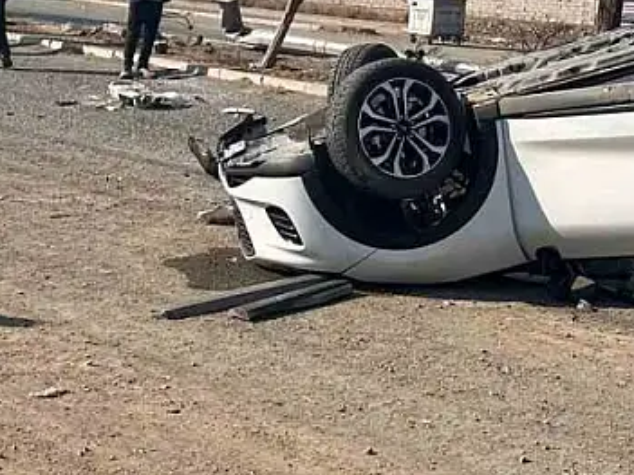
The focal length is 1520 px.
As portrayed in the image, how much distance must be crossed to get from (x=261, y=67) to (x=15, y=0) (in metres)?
19.1

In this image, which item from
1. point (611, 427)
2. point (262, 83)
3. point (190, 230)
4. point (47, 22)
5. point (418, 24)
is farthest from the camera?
point (418, 24)

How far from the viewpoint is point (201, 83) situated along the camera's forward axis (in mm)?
16572

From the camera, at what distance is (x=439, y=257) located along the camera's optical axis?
22.3 feet

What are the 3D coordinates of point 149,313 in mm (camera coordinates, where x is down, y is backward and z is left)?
(316, -6507, 700)

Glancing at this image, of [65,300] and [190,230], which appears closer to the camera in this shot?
[65,300]

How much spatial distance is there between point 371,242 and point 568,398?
1671 mm

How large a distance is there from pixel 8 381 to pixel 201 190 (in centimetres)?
420

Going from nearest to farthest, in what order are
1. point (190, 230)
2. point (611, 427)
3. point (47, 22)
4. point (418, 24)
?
point (611, 427)
point (190, 230)
point (47, 22)
point (418, 24)

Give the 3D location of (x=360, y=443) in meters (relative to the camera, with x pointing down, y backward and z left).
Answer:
(0.65, -4.83, -0.14)

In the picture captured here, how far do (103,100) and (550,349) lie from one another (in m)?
9.06

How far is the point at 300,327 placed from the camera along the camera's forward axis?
628cm

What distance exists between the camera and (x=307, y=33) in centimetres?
3219

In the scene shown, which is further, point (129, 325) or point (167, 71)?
point (167, 71)

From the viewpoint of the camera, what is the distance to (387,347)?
599 centimetres

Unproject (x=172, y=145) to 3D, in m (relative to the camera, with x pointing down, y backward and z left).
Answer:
(-0.70, -11.60, 1.08)

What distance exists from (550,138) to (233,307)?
1532 millimetres

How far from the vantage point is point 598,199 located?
6.39 m

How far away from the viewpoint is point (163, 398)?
5291 mm

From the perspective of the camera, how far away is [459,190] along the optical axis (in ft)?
22.3

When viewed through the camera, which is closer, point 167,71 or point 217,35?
point 167,71

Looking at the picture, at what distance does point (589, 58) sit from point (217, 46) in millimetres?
15938

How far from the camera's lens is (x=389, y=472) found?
457 cm
